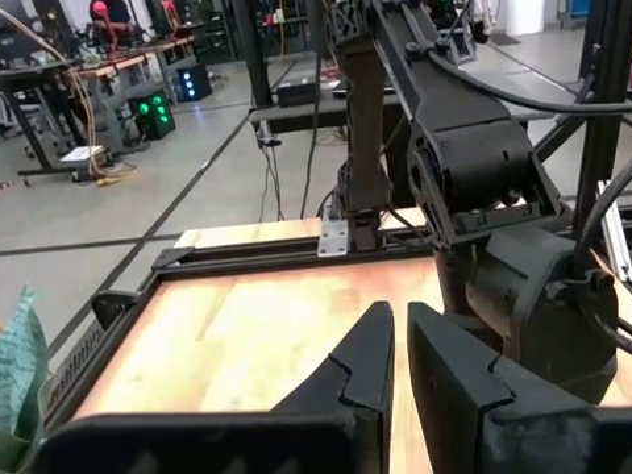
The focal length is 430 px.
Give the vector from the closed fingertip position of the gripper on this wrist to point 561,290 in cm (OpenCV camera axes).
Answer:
(9.8, 0.5, 8.6)

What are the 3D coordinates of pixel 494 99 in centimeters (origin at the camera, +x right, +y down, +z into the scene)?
(12.0, -9.2, 27.6)

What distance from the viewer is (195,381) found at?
55.1 centimetres

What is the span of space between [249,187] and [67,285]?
4.400 feet

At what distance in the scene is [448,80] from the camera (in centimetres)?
29.0

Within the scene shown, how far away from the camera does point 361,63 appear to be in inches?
18.21

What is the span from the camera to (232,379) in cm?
54.1

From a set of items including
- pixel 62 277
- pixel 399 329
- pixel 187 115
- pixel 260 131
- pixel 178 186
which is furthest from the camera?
pixel 187 115

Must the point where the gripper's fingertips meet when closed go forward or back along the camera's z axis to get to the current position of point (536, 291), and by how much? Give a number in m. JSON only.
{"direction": "forward", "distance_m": 0.088}

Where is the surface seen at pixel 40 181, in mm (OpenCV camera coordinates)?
(-2531, -516, 4164)

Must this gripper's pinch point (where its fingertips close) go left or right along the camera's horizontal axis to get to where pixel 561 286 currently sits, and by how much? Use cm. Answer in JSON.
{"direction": "right", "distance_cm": 9.8}

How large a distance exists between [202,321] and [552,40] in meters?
6.550

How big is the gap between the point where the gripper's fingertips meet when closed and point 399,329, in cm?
47.4

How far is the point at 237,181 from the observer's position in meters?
3.423

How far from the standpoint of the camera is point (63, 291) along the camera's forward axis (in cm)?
243.3

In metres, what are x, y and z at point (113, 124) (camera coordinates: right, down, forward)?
(-1.978, -1.110, 4.395)

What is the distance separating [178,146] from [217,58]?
1.973 meters

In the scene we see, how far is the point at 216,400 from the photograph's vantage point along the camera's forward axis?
517 millimetres

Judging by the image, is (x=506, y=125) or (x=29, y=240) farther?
(x=29, y=240)

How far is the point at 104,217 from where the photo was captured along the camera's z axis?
322.2 centimetres

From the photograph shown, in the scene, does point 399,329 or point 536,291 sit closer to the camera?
point 536,291

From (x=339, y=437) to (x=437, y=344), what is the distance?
0.159ft

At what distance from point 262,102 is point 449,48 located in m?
0.922

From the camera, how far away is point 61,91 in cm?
409.3

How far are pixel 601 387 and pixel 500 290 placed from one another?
79mm

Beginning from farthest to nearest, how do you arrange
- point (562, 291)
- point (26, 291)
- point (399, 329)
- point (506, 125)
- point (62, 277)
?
point (62, 277)
point (399, 329)
point (26, 291)
point (506, 125)
point (562, 291)

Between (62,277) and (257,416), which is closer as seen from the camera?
(257,416)
